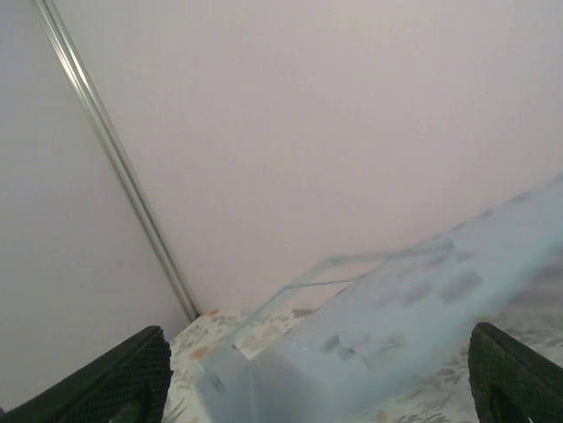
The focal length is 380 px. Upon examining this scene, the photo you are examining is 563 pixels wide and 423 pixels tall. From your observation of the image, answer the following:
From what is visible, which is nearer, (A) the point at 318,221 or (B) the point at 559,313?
(B) the point at 559,313

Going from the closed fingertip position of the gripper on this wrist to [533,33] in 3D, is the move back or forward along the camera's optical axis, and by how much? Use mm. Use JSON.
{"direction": "forward", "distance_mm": 308}

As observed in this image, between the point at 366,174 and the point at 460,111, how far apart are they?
16.7cm

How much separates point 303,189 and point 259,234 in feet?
0.520

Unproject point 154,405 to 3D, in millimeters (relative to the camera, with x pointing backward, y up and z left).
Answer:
(-90, -45, 30)

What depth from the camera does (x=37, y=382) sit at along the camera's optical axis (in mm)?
712

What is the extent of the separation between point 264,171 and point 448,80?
1.132 ft

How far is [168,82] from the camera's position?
73.0 cm

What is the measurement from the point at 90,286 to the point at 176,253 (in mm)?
202

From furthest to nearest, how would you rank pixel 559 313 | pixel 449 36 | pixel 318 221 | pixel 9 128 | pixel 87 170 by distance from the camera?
1. pixel 87 170
2. pixel 9 128
3. pixel 318 221
4. pixel 559 313
5. pixel 449 36

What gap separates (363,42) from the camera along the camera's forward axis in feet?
1.668

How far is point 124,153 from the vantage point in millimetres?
885

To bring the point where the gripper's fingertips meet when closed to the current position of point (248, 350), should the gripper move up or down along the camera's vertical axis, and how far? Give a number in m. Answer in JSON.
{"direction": "down", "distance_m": 0.229}

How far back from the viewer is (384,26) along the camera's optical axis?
48.6 cm

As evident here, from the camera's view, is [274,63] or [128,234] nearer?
[274,63]

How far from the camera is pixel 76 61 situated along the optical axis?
2.736 ft

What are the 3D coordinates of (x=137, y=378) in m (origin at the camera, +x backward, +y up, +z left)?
(-0.083, -0.036, 0.031)

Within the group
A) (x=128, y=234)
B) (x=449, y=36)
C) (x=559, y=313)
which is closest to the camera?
(x=449, y=36)

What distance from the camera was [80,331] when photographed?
781 mm

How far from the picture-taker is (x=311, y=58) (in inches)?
21.99

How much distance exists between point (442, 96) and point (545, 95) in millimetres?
119

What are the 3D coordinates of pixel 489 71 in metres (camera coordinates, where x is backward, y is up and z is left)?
(-0.440, 0.171, -0.255)

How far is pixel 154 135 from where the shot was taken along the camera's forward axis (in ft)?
2.655

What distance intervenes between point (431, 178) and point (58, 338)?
0.735 m

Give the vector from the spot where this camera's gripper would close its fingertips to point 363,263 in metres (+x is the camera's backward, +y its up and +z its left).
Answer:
(-0.566, -0.056, -0.136)

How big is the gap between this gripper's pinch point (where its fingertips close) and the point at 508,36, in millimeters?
474
